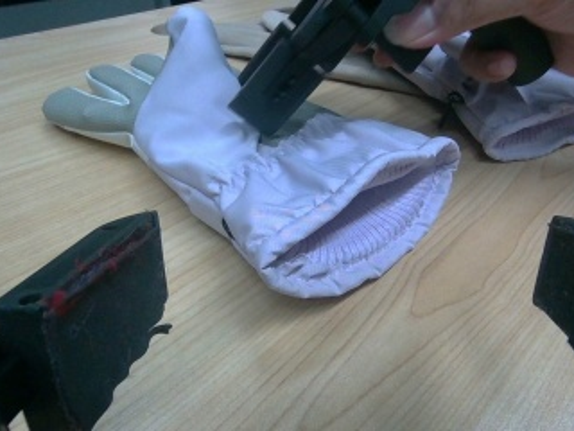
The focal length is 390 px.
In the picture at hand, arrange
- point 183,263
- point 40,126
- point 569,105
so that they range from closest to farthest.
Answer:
point 183,263 → point 569,105 → point 40,126

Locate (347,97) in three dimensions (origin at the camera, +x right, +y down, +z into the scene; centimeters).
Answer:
(4.6, -8.8, 29.1)

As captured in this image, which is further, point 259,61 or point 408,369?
point 259,61

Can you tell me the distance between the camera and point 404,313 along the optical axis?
14.6cm

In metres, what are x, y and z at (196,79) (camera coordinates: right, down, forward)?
(-0.046, -0.069, 0.202)

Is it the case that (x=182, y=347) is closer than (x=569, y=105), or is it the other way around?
(x=182, y=347)

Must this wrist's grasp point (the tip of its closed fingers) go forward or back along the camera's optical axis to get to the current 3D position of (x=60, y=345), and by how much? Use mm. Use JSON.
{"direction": "back", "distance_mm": 51}

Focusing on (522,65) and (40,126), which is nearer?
(522,65)

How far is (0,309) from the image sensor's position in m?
0.059

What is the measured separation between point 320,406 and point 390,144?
107 mm

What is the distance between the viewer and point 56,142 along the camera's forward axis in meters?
0.252

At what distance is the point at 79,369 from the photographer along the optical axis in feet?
0.217

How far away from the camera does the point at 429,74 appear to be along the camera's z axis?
25.4 cm

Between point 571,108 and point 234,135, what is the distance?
0.189m

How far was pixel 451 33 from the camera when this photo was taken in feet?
0.520

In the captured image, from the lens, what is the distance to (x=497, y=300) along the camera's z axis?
14.8 centimetres

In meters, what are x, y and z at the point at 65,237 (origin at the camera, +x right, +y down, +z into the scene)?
(-0.101, 0.010, 0.185)

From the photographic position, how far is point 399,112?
0.270 metres

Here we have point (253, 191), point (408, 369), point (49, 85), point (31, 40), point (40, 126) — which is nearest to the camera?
point (408, 369)

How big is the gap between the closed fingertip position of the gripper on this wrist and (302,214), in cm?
2.8

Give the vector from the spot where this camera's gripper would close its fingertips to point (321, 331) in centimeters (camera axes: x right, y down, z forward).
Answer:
(-0.5, 3.5, 3.0)

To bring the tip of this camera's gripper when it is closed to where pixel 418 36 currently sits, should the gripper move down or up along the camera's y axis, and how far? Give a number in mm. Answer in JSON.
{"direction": "up", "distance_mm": 82}

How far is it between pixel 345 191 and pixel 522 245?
96 millimetres

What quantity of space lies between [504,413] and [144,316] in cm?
11.1

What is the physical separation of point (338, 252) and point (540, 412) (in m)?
0.084

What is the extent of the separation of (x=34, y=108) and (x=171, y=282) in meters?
0.210

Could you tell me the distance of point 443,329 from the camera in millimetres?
140
